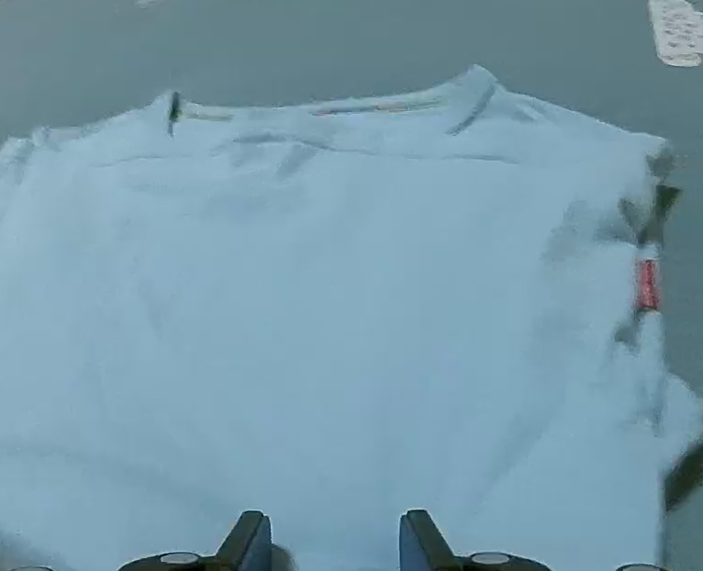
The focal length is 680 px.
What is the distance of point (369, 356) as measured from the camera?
0.209 meters

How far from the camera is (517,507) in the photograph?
0.160 metres

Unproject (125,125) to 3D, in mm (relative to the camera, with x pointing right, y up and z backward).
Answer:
(-134, 99, -388)

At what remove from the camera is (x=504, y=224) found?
0.250 meters

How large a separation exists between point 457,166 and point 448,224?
4.5cm

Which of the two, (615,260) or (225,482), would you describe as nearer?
(225,482)

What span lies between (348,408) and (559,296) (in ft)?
0.258

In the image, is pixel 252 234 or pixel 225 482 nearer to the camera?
pixel 225 482

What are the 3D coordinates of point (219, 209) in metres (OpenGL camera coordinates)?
(-0.057, 0.034, -0.296)

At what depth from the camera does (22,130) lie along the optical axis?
0.427m

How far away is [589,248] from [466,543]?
0.398ft

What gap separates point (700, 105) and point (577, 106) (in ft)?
0.227

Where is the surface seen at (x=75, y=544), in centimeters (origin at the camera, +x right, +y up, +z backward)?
(-7.8, -7.1, -17.1)

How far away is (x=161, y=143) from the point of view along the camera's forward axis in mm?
359

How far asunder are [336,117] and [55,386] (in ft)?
0.631

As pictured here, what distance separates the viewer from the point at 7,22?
28.47 inches

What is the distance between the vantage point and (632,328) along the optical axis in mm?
200

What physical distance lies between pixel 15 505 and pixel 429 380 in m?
0.133

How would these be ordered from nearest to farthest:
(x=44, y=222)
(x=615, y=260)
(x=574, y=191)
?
(x=615, y=260), (x=574, y=191), (x=44, y=222)

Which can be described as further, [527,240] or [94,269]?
[94,269]

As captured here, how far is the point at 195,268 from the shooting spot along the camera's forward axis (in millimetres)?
266

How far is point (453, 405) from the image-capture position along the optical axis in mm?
189

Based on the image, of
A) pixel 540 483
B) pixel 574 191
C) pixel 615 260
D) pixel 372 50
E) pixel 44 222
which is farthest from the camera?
pixel 372 50
